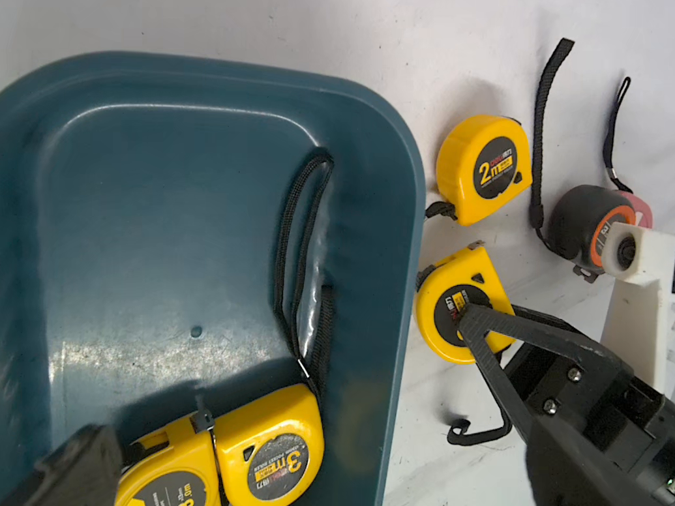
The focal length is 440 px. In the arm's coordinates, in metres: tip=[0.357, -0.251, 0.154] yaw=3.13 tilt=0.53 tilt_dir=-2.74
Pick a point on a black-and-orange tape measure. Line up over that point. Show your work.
Black-and-orange tape measure: pixel (584, 222)
Going straight down, the gripper lands at: (171, 236)
Offset right in the image ~ 0.272 m
Offset up in the image ~ -0.027 m, ignoring height (the point only appears above the landing spot because of the viewpoint)
Image right, in the arm's axes = (cos(yaw), sin(yaw)) = (cos(3.13), sin(3.13)) = (-1.000, 0.012)
Image up, in the arm's axes = (-sin(yaw), cos(yaw)) = (-0.012, -1.000)
Move = offset right * image right + offset up * image up = 0.272 * (-1.000, 0.012) + (-0.027) * (-0.012, -1.000) = (-0.272, 0.030) m
Goal = tip + move = (0.357, -0.251) + (-0.272, 0.030) = (0.085, -0.221) m
Length of the move = sqrt((-0.272)**2 + 0.030**2) = 0.274 m
Lined up to begin with (within 0.02 m)? 0.274 >= 0.02, so no
